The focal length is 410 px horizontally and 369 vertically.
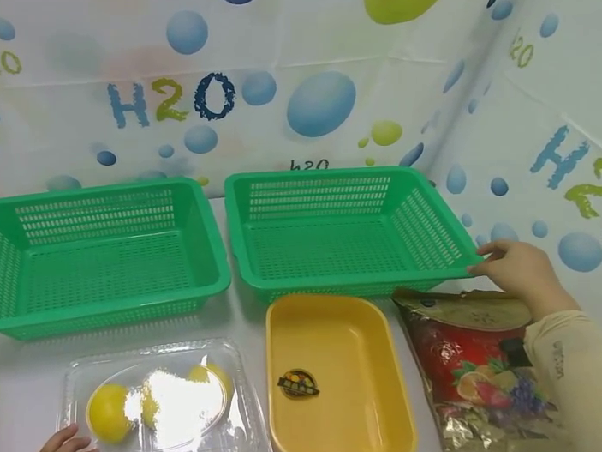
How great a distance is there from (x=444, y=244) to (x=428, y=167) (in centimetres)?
27.6

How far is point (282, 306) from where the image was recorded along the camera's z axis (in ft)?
1.986

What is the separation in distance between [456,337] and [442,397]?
91 mm

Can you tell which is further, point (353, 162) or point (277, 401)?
point (353, 162)

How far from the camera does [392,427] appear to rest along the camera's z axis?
0.525 metres

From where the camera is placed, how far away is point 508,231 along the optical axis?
74.2cm

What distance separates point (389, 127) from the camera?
2.699 feet

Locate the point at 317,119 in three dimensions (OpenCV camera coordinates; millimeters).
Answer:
(24, -207, 760)

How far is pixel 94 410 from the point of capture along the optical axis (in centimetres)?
42.8

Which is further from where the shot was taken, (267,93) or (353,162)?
(353,162)

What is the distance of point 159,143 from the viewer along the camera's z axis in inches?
27.39

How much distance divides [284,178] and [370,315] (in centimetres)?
28.1

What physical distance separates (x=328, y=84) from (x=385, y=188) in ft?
0.735

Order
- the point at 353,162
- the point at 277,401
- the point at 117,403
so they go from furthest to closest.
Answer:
the point at 353,162 → the point at 277,401 → the point at 117,403

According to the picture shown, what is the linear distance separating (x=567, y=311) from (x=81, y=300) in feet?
1.955

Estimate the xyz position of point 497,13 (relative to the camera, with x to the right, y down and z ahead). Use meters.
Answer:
(0.281, -0.345, 0.705)

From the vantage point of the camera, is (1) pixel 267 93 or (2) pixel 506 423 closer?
(2) pixel 506 423

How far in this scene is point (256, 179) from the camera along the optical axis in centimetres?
70.0

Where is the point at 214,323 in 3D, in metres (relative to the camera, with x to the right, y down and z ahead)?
(-0.128, 0.162, 0.596)

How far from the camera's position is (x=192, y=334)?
57.3 cm

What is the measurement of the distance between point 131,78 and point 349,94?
36.2cm

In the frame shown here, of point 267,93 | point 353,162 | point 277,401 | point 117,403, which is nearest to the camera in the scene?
point 117,403

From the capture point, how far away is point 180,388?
466 millimetres
